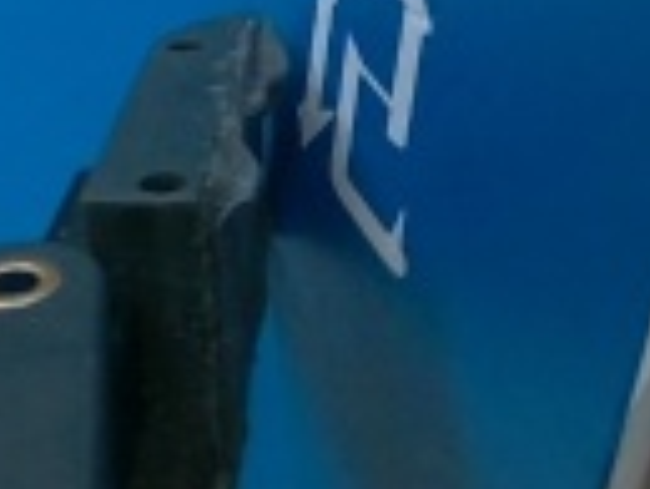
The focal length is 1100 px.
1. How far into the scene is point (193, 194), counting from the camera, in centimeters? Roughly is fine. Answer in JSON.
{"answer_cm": 8}
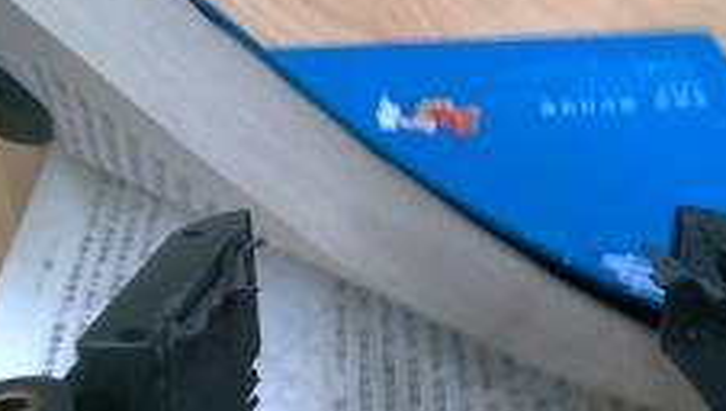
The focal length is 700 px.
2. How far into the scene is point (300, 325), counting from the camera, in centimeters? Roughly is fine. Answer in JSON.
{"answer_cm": 21}
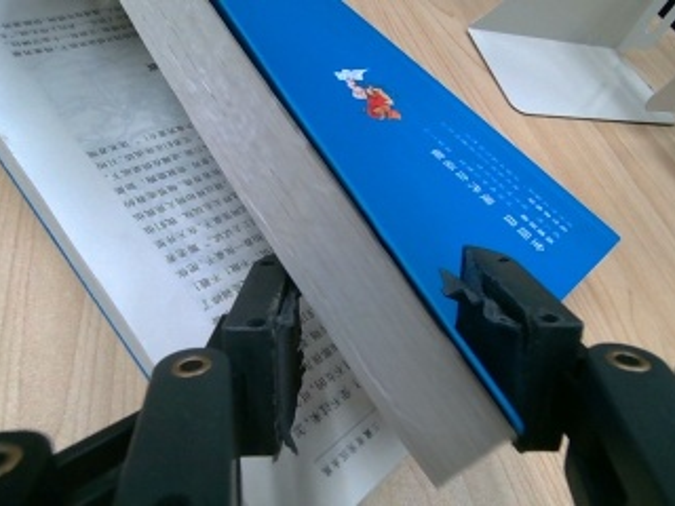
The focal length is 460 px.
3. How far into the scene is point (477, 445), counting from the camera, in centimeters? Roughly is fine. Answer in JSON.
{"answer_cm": 7}
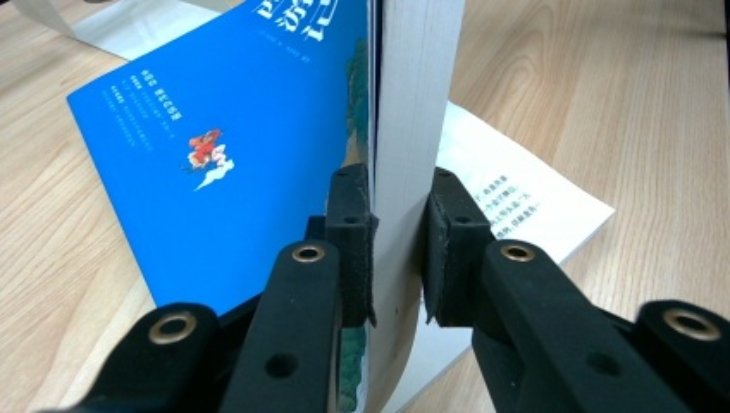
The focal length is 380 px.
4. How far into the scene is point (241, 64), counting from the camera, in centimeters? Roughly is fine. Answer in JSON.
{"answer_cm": 21}
